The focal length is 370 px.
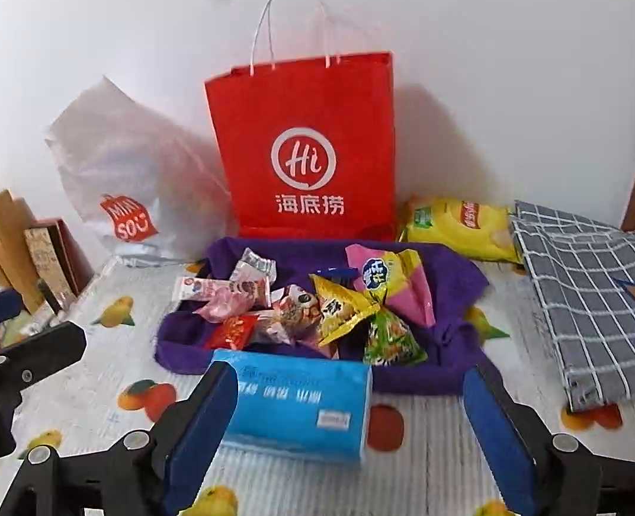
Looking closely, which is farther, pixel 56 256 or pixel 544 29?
pixel 56 256

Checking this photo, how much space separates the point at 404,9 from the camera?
408mm

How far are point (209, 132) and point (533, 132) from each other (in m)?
0.522

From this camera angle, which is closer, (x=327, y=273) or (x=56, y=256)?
(x=327, y=273)

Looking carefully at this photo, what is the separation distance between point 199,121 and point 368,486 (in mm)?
568

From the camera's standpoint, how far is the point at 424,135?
0.513m

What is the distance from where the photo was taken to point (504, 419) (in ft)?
0.249

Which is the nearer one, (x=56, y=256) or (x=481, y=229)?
(x=481, y=229)

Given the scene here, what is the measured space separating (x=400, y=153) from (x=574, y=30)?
0.348 m

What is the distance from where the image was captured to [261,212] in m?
0.508

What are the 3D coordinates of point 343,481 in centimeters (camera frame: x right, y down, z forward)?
(1.9, 19.4, 27.5)

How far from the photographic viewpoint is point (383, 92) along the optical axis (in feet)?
1.193

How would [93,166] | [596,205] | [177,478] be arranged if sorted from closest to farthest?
[177,478], [93,166], [596,205]

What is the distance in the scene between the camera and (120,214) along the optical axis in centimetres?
50.8

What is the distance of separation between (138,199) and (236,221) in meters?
0.162

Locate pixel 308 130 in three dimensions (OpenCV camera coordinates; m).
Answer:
(-0.012, -0.152, 0.415)

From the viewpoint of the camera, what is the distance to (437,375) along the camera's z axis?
0.314m

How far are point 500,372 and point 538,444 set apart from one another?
313mm

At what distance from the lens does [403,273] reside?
39.0 centimetres

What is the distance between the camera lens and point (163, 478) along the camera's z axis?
0.205ft

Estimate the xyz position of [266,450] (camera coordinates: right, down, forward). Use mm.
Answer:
(-47, 167, 286)

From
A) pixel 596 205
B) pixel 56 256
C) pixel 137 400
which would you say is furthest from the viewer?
pixel 56 256

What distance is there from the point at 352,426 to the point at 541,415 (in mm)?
192
